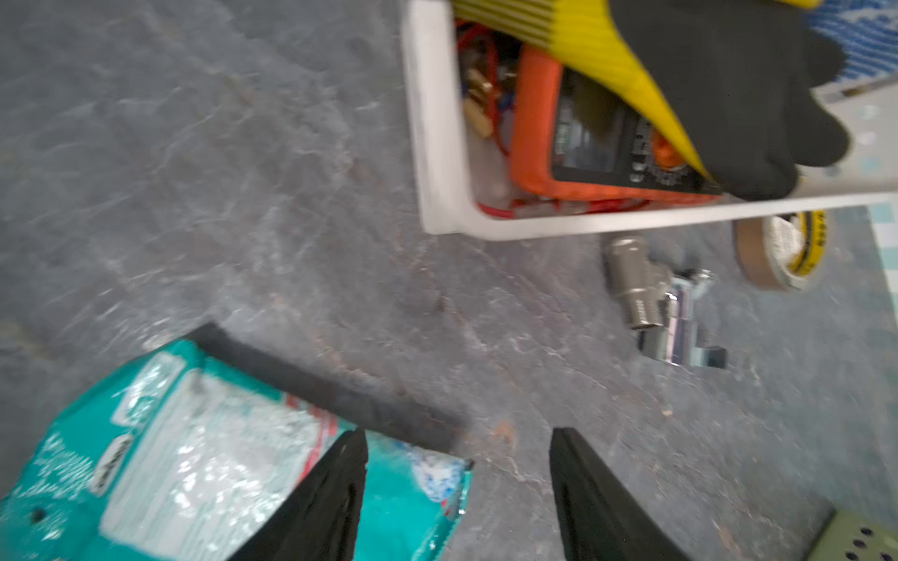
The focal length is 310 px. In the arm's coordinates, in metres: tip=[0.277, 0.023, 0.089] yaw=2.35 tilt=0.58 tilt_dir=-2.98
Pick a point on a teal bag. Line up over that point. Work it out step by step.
Teal bag: at (166, 464)
Spot straight below the gripper: (401, 370)
Offset right in the picture ≈ -0.093 m
Offset up in the picture ≈ -0.015 m
Picture right, in the arm's axes = (cos(yaw), sin(yaw)) = (cos(2.35), sin(2.35)) = (-0.703, 0.711)
Picture up, in the arm's axes = (-sin(yaw), cos(yaw)) = (-0.711, -0.703)
Move = offset right × picture right + offset up × picture up = -0.093 × (-0.703, 0.711) + (-0.015) × (-0.711, -0.703) = (0.076, -0.056) m
Target = tip + move = (0.277, 0.023) + (0.076, -0.056) = (0.353, -0.033) m
Length of the move = √(0.076² + (-0.056)²) = 0.094 m
Lined up before moving (within 0.02 m)? 0.094 ≥ 0.02, so no
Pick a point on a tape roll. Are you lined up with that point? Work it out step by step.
Tape roll: at (781, 244)
Spot straight below the gripper: (401, 370)
Offset right in the picture ≈ 0.316 m
Offset up in the picture ≈ 0.070 m
Picture right, in the arm's axes = (cos(yaw), sin(yaw)) = (cos(2.35), sin(2.35)) = (-0.703, 0.711)
Picture up, in the arm's axes = (-sin(yaw), cos(yaw)) = (-0.711, -0.703)
Move = offset right × picture right + offset up × picture up = 0.316 × (-0.703, 0.711) + 0.070 × (-0.711, -0.703) = (-0.272, 0.175) m
Target = tip + move = (0.277, 0.023) + (-0.272, 0.175) = (0.005, 0.198) m
Length of the move = √((-0.272)² + 0.175²) = 0.323 m
Lined up (within 0.02 m)? 0.323 ≥ 0.02, so no
